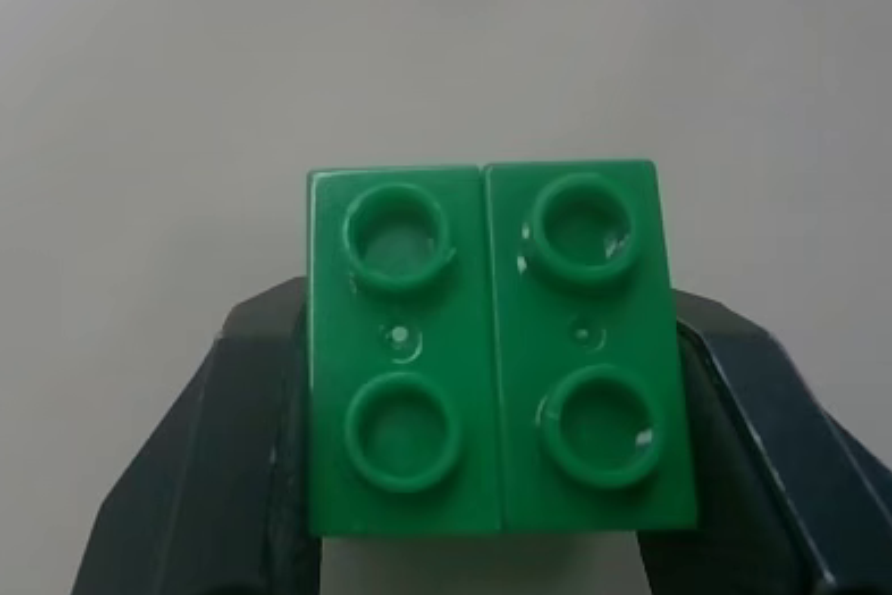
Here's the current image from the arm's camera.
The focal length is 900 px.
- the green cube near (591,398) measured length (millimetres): 31
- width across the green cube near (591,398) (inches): 0.6
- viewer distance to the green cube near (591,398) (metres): 0.076
